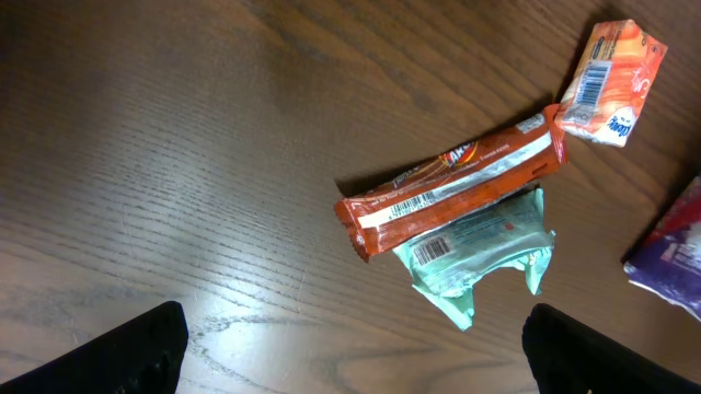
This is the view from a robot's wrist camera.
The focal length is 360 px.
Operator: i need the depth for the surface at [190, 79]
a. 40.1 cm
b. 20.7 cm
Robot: b
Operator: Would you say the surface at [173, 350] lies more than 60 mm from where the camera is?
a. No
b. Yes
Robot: b
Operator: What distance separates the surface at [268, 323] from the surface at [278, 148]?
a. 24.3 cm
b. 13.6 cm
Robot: b
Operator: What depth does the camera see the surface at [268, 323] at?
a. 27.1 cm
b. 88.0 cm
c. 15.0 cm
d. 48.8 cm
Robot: a
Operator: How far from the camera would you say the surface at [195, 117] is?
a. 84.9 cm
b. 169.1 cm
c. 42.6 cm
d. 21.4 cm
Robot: d
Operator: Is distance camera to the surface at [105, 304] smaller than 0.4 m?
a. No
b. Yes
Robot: b
